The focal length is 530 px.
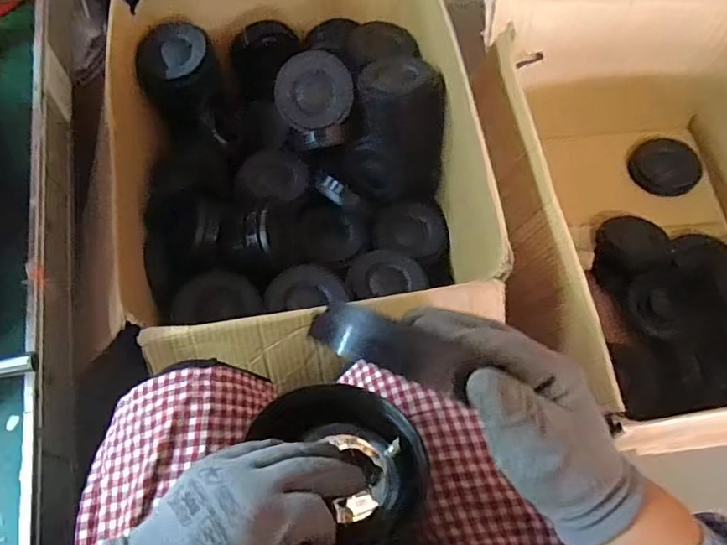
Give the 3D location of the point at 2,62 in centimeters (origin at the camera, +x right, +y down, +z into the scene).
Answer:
(-50.2, -29.3, 69.0)

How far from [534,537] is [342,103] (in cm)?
66.5

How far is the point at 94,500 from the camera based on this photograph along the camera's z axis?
0.392 m

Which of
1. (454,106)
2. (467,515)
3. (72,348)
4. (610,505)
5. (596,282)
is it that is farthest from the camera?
(596,282)

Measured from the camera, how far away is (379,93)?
0.814 meters

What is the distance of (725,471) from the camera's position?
1.336m

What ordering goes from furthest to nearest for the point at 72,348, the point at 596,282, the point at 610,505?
the point at 596,282
the point at 72,348
the point at 610,505

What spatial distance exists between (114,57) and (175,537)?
2.421 feet

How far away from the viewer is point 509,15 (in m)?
0.908

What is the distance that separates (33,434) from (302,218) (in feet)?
1.566

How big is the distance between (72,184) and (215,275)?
11.89 inches

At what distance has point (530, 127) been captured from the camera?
2.425ft

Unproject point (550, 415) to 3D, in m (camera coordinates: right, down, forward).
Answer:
(0.096, 0.074, 0.284)

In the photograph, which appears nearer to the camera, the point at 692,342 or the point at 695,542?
the point at 695,542

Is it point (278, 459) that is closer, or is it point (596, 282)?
point (278, 459)

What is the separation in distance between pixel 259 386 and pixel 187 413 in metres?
0.079

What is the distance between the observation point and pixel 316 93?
0.832m

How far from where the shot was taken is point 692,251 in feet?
3.252

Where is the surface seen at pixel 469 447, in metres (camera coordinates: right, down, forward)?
(0.079, 0.132, 0.408)

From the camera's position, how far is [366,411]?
1.321ft

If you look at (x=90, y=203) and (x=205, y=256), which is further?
(x=90, y=203)

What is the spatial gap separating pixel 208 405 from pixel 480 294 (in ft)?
1.094

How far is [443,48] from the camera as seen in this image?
2.629 ft
